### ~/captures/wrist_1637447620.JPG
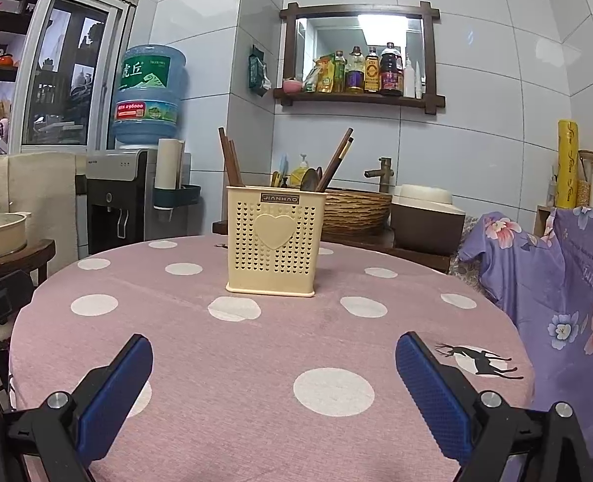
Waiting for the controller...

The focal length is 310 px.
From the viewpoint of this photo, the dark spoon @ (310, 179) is 45 cm away.
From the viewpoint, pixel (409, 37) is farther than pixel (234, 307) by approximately 72 cm.
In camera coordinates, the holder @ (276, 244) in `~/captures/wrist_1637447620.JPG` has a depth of 43 cm.
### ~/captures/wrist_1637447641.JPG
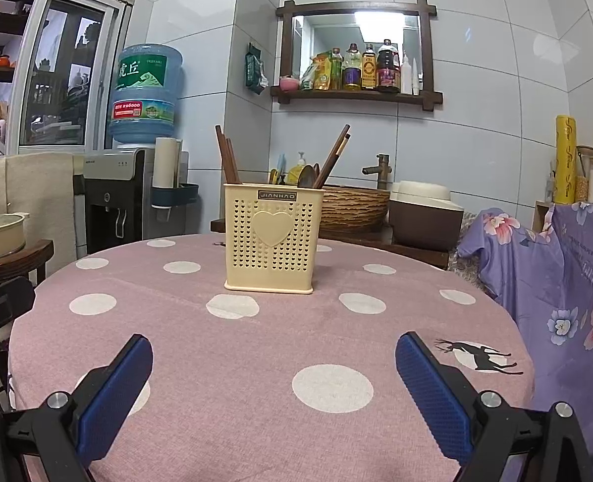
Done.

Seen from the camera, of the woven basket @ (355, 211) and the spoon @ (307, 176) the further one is the woven basket.
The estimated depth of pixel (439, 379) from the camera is 8 cm.
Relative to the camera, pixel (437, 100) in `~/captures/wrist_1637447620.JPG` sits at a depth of 108 cm.
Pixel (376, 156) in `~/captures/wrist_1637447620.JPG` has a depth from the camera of 127 cm.
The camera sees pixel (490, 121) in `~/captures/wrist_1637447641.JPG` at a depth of 106 cm.
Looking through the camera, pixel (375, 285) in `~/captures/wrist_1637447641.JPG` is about 51 cm away.
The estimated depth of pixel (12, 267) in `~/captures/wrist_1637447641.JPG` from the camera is 38 cm.
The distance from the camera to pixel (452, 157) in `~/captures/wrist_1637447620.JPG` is 115 cm.
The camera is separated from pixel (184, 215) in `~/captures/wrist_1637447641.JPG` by 114 cm.
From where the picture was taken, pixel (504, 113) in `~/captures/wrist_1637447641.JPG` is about 102 cm away.
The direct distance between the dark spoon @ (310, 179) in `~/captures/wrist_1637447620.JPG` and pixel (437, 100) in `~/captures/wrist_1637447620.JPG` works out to 99 cm.
